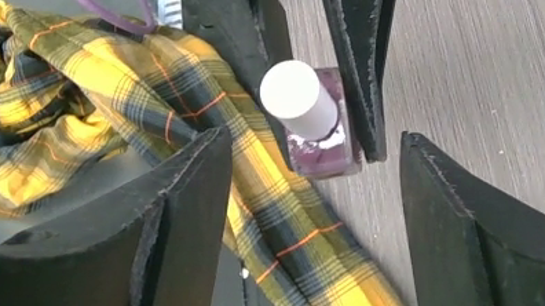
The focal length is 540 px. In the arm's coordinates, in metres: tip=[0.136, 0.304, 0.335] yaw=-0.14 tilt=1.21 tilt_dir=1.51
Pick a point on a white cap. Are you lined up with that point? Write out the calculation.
White cap: at (295, 97)
Going straight down, the gripper lands at: (314, 143)
Offset right in the image: about -0.001 m
Offset up in the image: about 0.009 m
Image right, in the arm's axes = (cos(yaw), sin(yaw)) = (cos(-0.14), sin(-0.14)) = (0.990, -0.140)
Image up, in the arm's axes = (-sin(yaw), cos(yaw)) = (0.140, 0.990)
Move = offset right * image right + offset up * image up = -0.001 * (0.990, -0.140) + 0.009 * (0.140, 0.990) = (0.000, 0.009) m
New position = tip + move = (0.136, 0.304) + (0.000, 0.009) = (0.136, 0.313) m
Distance to move = sqrt(0.000^2 + 0.009^2) = 0.009 m
Lined up (within 0.02 m)? 0.009 < 0.02, so yes
